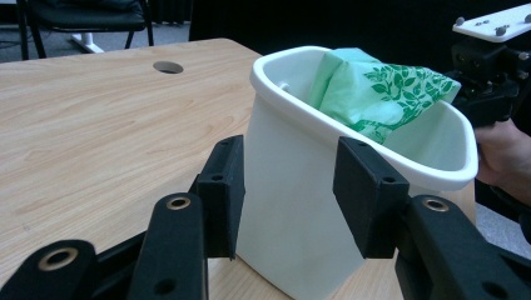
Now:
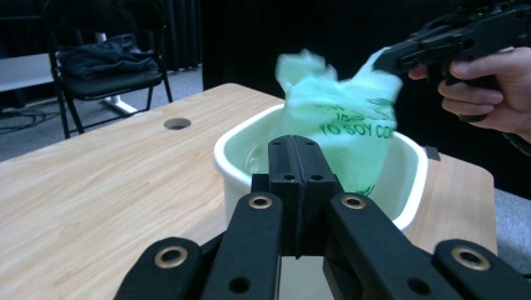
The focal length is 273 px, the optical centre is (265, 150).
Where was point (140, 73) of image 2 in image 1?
[122, 13]
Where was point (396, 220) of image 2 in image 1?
[460, 172]
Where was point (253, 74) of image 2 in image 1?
[243, 40]
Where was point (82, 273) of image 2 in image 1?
[51, 204]
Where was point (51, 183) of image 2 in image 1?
[15, 102]
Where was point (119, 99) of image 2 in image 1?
[91, 41]
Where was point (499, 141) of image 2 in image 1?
hidden
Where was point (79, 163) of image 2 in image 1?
[51, 87]
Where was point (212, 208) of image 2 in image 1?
[205, 158]
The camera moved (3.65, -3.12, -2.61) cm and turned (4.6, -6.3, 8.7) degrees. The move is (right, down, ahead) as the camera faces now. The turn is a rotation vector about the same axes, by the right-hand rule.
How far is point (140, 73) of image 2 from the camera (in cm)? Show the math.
Same point in image 1: (122, 13)
Lens distortion: small
Corrected for the turn = (122, 13) rotated by (-4.6, 6.3, -8.7) degrees = (146, 64)
Shift in y = 64 - 73 = -9 px, too small to triangulate
Depth ≈ 121.4 cm
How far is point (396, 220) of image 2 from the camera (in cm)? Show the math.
Same point in image 1: (460, 172)
Lens distortion: small
Corrected for the turn = (460, 172) rotated by (-4.6, 6.3, -8.7) degrees = (514, 162)
Shift in x = 514 - 396 = 118 px
Pixels from centre = 514 - 265 = 249 px
Depth = (focal length · move right - pixels from centre · move ahead) / shift = (273 · 3.65 - 249 · (-2.61)) / 118 = (996.45 - (-649.89)) / 118 = 1646.34 / 118 = 14.0 cm
